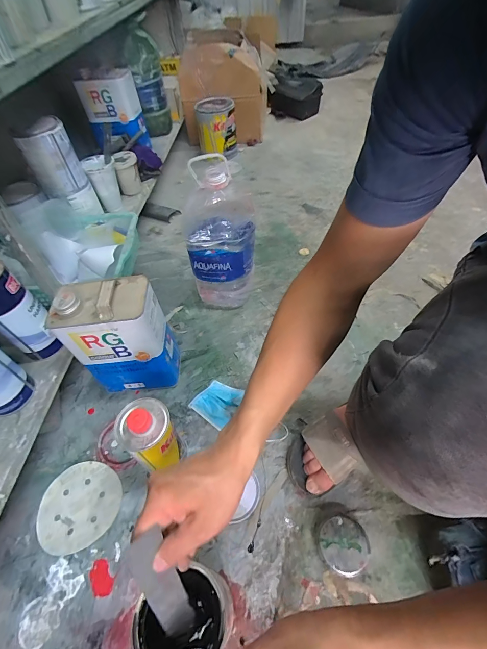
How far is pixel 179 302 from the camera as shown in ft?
2.839

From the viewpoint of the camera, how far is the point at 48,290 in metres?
0.583

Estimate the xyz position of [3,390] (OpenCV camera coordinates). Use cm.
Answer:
(-39.7, 10.9, 52.2)

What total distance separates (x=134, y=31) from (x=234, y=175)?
0.548 m

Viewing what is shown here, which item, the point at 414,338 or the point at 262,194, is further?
the point at 262,194

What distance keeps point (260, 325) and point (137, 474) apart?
0.422 meters

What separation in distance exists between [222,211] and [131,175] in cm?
43.9

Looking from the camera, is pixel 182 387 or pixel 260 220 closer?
pixel 182 387

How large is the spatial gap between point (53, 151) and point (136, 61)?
29.23 inches

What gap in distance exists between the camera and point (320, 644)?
238mm

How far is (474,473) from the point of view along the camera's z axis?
0.526 feet

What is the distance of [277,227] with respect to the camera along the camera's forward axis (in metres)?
1.055

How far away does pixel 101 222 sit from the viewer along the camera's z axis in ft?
2.533

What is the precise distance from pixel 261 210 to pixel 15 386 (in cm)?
89.9

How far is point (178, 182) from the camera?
129.4cm

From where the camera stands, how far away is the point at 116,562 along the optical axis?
51.1 centimetres

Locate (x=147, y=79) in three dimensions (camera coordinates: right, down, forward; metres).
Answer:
(-0.357, -0.910, 1.168)

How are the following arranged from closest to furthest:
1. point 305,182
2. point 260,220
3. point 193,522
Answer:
point 193,522, point 260,220, point 305,182

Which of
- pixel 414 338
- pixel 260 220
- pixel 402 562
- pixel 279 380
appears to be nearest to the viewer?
pixel 414 338

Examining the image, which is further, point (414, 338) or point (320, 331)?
point (320, 331)

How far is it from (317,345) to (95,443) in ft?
1.726

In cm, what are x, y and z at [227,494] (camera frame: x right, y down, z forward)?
(-1.5, 15.7, 29.2)

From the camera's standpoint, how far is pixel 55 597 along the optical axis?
0.488 m
